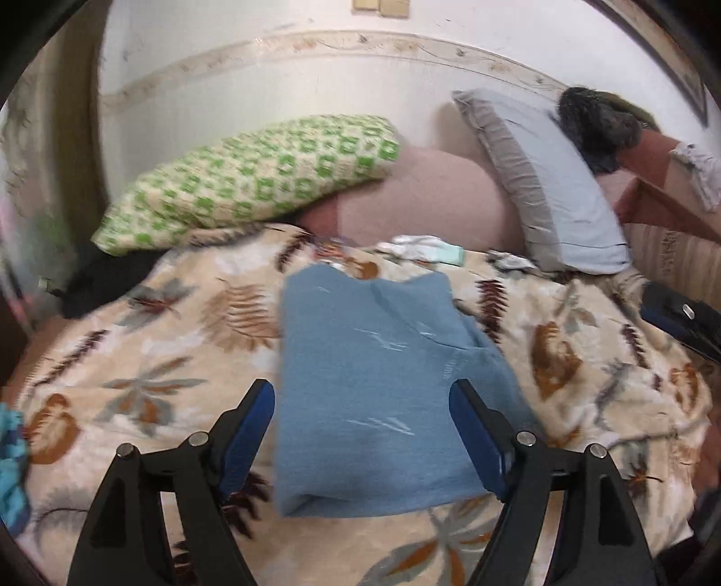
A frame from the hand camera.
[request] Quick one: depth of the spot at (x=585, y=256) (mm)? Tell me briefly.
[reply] Roughly 445 millimeters from the viewpoint.
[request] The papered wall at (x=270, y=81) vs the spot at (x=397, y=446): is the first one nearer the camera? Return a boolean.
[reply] false
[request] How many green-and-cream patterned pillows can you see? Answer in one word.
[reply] One
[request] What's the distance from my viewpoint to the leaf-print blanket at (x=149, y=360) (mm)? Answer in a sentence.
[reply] That's 289 millimeters.
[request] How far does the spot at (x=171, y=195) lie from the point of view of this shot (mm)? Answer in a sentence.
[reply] The depth is 401 millimeters.
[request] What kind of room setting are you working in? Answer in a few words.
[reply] A lived-in home room
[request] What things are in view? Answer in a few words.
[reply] Pillows, a blue cloth, a printed blanket, dark clothing
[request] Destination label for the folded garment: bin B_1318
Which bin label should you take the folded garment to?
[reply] The folded garment should go to bin B_1318.
